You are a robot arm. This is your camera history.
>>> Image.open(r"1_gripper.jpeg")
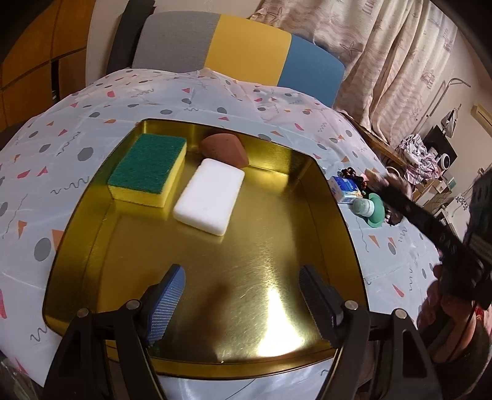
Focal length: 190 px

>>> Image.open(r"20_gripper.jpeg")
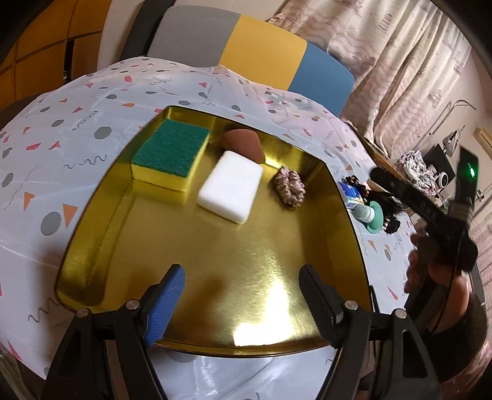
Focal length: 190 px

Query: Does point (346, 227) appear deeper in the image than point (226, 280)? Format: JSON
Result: {"result": true}
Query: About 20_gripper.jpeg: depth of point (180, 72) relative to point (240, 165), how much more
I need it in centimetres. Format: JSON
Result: {"result_cm": 21.5}
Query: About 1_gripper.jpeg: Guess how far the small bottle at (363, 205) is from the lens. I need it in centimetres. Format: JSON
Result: {"result_cm": 32.2}
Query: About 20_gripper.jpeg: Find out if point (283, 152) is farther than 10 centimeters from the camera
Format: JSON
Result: {"result": true}
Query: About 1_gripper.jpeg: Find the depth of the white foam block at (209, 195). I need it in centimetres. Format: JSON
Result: {"result_cm": 20.2}
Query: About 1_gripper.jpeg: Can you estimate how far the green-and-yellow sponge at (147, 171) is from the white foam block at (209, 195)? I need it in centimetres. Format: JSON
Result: {"result_cm": 7.6}
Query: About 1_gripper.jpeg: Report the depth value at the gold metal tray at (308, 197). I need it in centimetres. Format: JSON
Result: {"result_cm": 28.9}
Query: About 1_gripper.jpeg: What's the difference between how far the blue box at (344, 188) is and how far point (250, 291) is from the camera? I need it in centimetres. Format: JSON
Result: {"result_cm": 15.4}
